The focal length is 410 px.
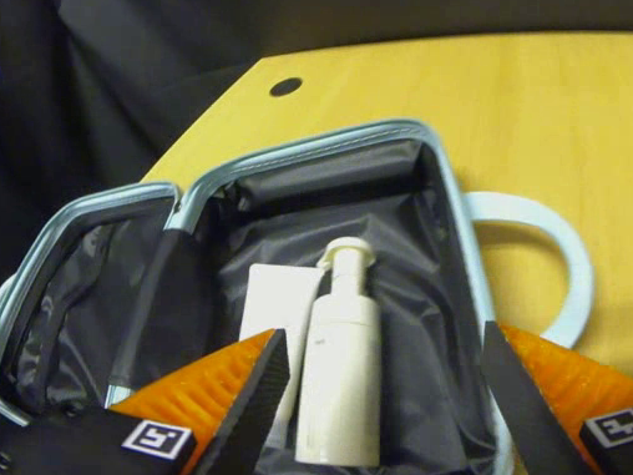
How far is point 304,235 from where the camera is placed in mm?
362

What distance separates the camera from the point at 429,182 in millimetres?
320

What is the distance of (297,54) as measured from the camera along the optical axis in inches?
25.74

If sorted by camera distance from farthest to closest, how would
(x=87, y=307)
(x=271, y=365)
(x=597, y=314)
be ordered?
1. (x=87, y=307)
2. (x=597, y=314)
3. (x=271, y=365)

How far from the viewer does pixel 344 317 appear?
25.4 cm

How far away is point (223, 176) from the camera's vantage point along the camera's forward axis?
1.241 ft

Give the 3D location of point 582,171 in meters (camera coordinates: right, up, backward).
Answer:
(0.241, 0.060, -0.299)

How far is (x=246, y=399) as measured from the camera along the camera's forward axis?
109mm

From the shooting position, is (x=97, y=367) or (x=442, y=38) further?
(x=442, y=38)

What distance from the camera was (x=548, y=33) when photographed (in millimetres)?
458

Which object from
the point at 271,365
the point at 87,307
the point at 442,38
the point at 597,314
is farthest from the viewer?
the point at 442,38

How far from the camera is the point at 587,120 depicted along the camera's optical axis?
1.091ft

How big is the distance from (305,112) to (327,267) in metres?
0.31

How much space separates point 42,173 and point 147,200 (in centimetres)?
59.9

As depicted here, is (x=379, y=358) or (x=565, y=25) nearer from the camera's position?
(x=379, y=358)

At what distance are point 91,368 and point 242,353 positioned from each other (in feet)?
0.89

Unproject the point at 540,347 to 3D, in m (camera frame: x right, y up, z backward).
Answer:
(0.075, -0.047, -0.119)

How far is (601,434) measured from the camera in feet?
0.21

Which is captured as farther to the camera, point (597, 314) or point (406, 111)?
point (406, 111)

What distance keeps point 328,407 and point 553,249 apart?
0.21 m

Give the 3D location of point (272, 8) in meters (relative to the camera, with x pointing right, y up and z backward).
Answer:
(-0.091, 0.429, -0.566)

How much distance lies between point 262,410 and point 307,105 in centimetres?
51.1

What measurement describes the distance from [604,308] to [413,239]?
16.3cm
